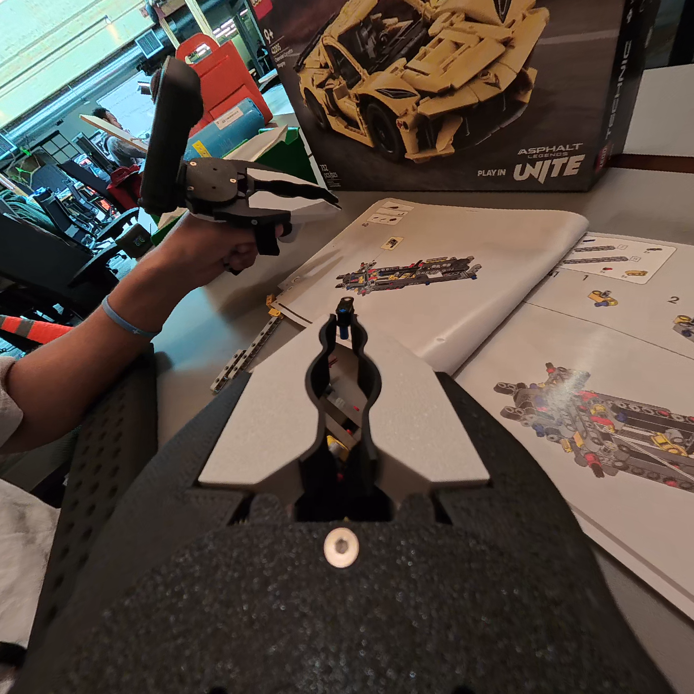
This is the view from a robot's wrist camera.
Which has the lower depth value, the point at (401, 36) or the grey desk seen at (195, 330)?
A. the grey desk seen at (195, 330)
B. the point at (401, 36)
B
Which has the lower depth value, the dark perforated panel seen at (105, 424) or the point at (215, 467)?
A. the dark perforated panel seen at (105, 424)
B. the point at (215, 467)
B
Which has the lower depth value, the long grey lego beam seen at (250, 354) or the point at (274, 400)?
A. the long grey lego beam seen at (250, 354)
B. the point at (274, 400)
B
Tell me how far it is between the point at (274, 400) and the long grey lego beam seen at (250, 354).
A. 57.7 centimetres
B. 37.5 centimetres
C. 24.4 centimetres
C
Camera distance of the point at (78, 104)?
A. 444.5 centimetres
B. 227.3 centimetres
A
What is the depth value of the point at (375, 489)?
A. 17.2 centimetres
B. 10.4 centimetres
A
